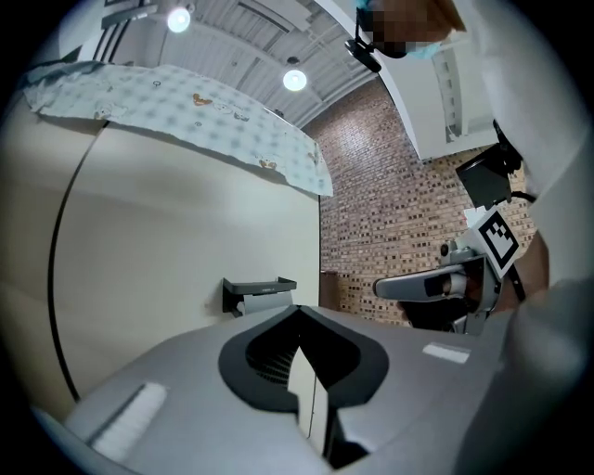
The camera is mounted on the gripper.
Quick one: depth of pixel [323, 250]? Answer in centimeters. 239.8 centimeters
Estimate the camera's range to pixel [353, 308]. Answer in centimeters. 180.7 centimeters
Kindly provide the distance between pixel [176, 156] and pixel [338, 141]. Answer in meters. 2.926 meters
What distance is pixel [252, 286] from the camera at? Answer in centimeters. 29.6 centimeters
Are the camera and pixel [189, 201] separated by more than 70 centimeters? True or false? false
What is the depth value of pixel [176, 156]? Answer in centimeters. 29.2 centimeters
